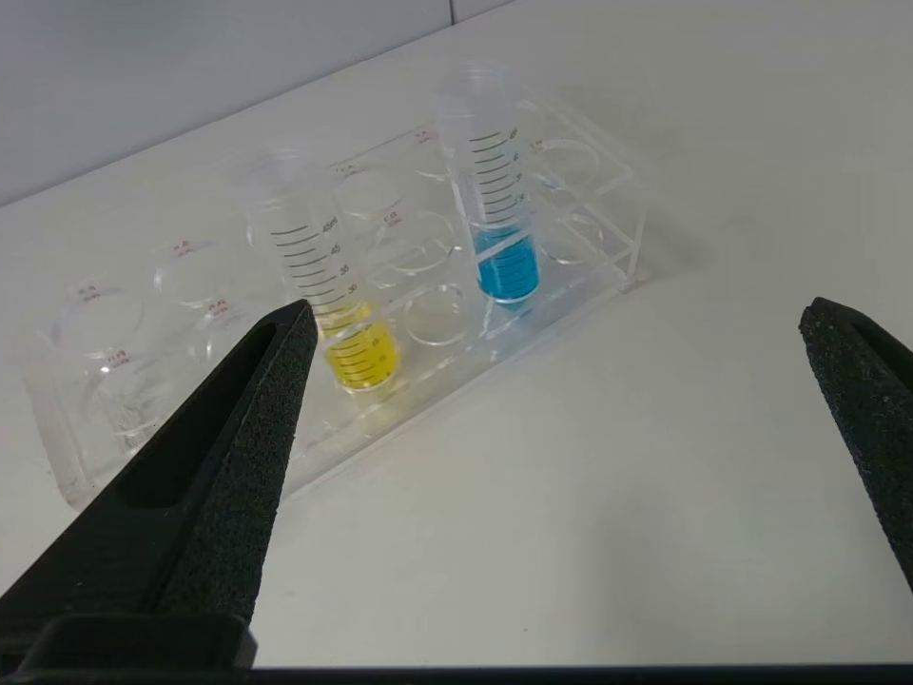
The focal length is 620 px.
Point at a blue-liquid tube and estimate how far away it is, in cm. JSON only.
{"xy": [475, 110], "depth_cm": 21.1}
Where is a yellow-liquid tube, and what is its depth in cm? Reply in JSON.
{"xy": [361, 358], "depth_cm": 24.5}
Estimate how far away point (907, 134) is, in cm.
39.7
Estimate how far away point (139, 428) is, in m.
0.275
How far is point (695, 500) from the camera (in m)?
0.262
